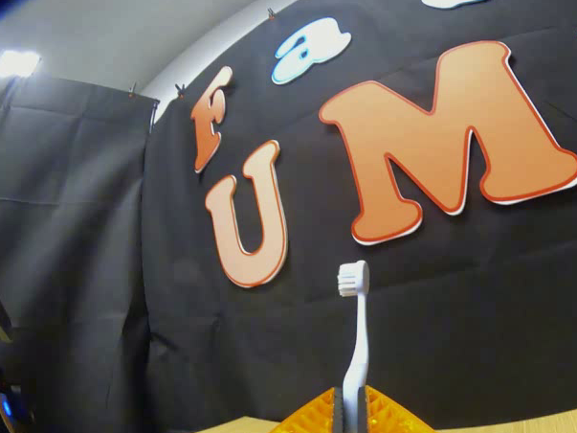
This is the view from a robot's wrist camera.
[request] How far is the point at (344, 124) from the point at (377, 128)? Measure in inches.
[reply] 2.6
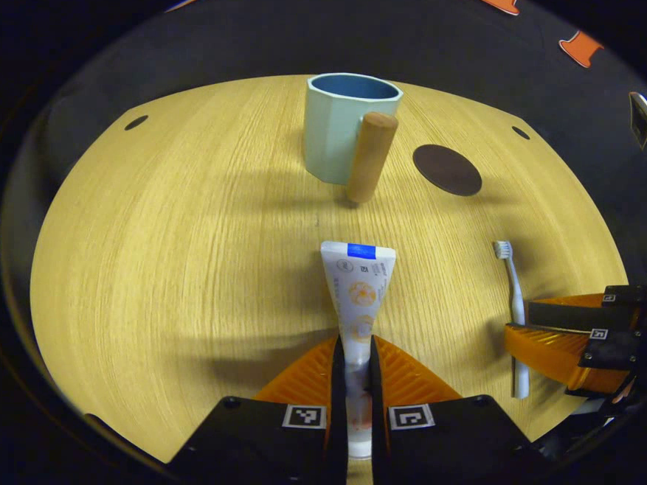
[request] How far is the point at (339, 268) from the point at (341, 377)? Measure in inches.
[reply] 2.5
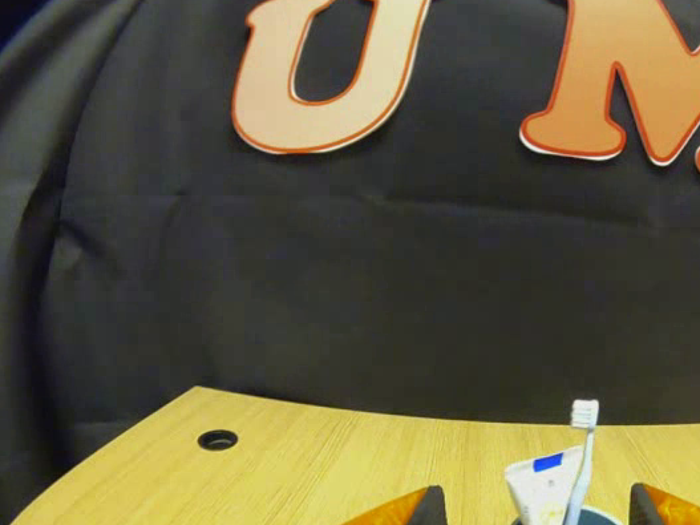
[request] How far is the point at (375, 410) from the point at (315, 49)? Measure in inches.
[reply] 8.7
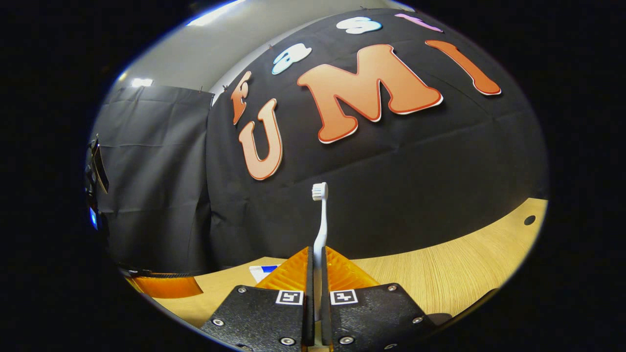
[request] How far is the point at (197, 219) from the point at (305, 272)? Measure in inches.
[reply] 34.6
